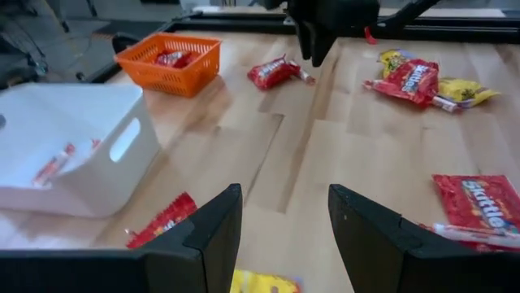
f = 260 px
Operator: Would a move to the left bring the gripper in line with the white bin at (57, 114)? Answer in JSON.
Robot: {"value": true}
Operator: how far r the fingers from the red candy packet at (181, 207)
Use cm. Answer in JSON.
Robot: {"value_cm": 17.8}
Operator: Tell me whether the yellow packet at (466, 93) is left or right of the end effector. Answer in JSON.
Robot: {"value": "right"}
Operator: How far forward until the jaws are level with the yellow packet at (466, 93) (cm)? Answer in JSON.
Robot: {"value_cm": 25.8}
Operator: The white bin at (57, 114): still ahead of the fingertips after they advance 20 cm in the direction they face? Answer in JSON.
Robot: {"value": true}
